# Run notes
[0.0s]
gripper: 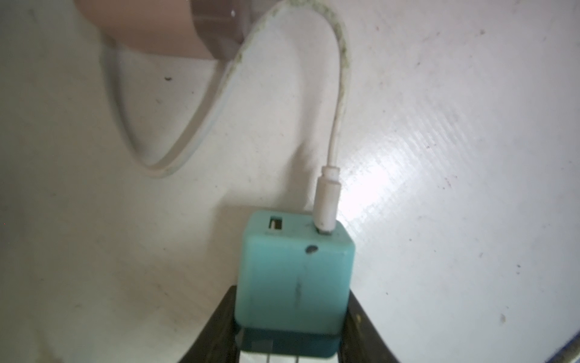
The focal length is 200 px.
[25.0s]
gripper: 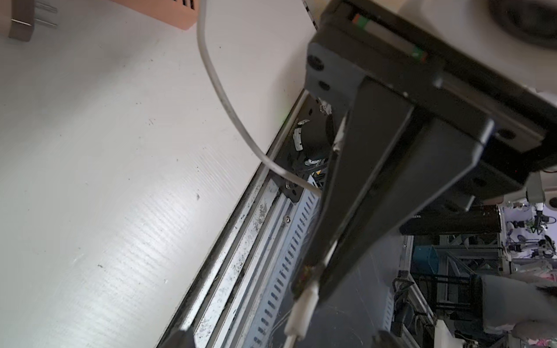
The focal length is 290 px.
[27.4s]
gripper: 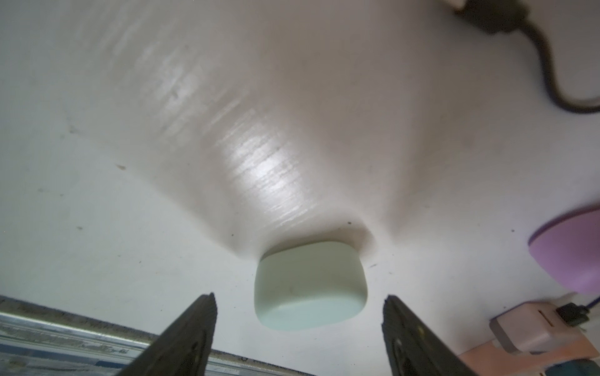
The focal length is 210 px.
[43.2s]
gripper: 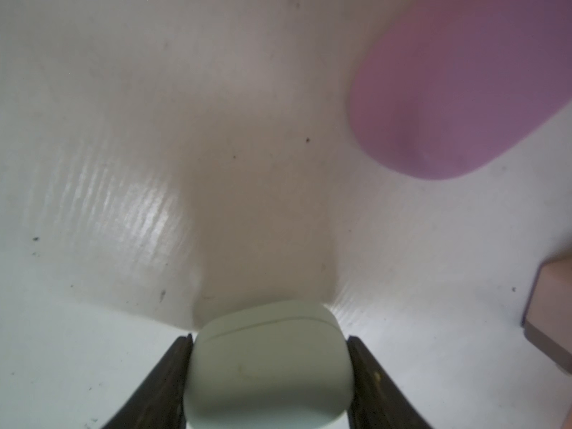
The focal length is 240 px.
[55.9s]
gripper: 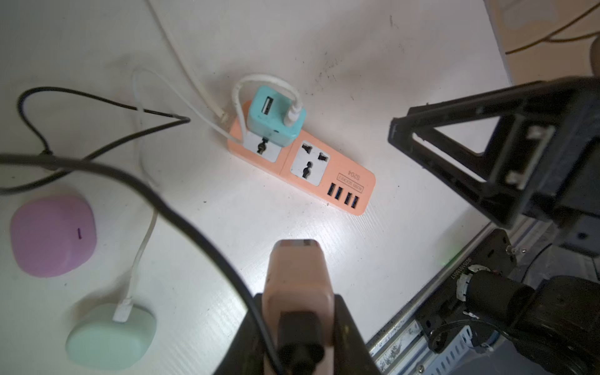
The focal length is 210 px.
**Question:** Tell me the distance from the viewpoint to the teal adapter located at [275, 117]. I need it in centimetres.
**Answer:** The range from the camera to the teal adapter located at [275, 117] is 15.4 cm.

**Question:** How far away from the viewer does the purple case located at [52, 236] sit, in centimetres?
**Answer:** The purple case located at [52, 236] sits 16.1 cm from the camera.

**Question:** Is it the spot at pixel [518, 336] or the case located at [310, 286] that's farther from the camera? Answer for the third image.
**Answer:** Of the spot at pixel [518, 336] and the case located at [310, 286], the one farther from the camera is the spot at pixel [518, 336].

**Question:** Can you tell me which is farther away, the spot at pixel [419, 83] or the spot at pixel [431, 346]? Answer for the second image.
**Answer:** Comparing the spot at pixel [419, 83] with the spot at pixel [431, 346], the object at greater depth is the spot at pixel [431, 346].

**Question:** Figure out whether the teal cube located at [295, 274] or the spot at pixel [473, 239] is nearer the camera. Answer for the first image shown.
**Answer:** Of the teal cube located at [295, 274] and the spot at pixel [473, 239], the one nearer the lens is the teal cube located at [295, 274].

